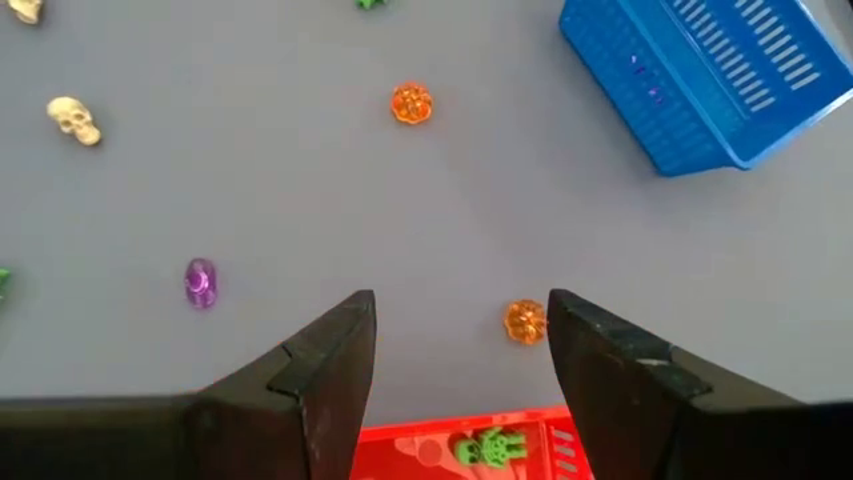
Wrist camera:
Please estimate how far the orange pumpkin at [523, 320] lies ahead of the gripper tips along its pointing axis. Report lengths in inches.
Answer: Roughly 4 in.
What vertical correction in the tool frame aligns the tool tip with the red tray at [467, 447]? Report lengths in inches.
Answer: Down 4 in.
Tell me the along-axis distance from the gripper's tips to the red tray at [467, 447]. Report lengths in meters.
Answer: About 0.06 m.
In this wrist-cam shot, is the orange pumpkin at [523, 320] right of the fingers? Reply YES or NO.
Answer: YES
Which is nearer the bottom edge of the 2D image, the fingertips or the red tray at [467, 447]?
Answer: The red tray at [467, 447].
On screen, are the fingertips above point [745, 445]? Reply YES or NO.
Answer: YES.
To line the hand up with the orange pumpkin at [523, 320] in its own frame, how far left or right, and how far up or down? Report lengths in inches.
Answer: Right 2 in, down 3 in.
